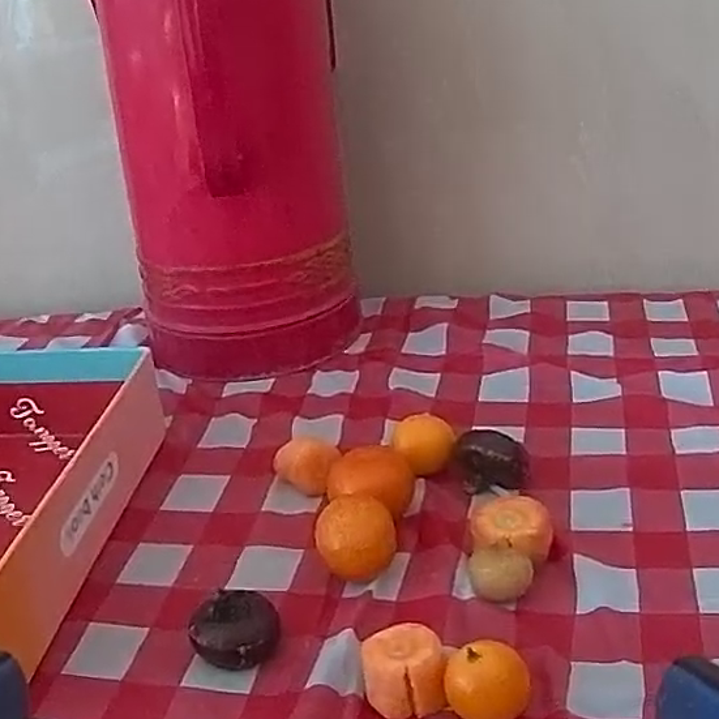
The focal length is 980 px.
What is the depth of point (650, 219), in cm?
68.3
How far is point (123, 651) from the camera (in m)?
0.407
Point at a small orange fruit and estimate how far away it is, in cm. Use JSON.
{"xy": [482, 680], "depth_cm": 33.8}
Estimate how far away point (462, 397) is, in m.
0.576
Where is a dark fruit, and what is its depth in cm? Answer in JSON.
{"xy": [235, 628], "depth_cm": 39.1}
